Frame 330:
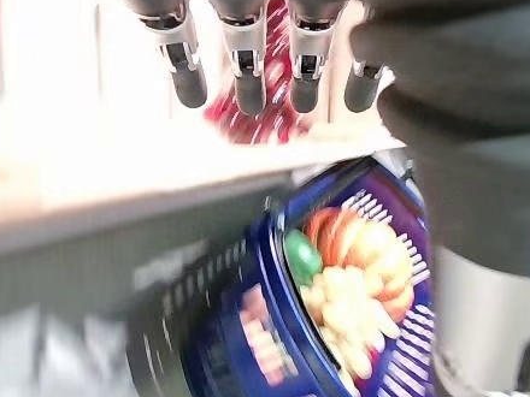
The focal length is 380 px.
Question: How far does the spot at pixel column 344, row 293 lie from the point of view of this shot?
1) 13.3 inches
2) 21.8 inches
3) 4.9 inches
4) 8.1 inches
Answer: 2

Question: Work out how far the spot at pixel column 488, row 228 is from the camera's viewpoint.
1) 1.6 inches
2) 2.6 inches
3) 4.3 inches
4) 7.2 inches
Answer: 2

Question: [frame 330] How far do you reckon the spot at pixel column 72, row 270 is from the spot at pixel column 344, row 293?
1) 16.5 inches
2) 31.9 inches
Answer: 1

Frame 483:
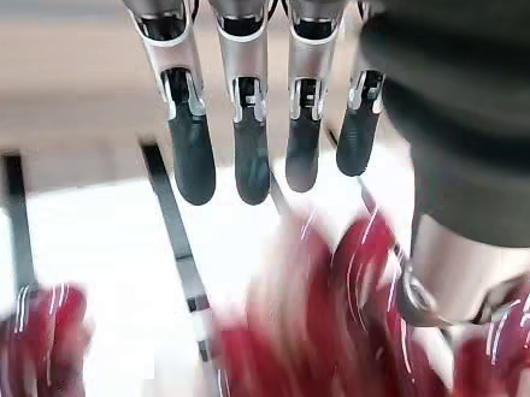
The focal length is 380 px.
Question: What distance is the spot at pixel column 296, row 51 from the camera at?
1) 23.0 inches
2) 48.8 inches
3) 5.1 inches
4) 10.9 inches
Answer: 3

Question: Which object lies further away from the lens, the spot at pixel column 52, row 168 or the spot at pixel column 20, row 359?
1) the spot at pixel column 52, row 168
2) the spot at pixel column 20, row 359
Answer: 1

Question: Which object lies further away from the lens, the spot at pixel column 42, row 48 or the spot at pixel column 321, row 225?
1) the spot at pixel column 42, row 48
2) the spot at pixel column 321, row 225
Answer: 1

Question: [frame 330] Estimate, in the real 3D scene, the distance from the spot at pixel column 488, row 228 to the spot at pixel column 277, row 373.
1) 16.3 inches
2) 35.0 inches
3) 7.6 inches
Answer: 1

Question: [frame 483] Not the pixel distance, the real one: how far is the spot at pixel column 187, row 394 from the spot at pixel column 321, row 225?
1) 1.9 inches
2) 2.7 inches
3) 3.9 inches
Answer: 2

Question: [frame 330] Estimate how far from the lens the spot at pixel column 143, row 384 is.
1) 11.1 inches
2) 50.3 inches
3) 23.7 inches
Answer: 3

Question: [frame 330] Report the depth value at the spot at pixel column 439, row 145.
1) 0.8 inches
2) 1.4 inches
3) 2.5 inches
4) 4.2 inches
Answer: 3

